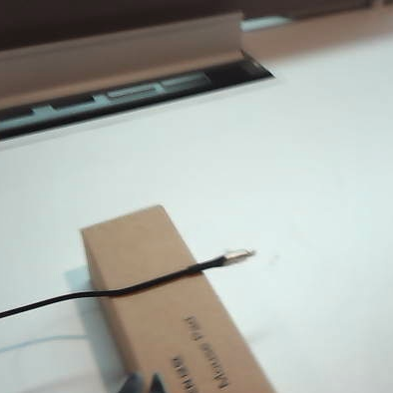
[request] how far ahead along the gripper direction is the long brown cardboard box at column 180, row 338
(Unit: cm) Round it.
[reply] 14 cm ahead.
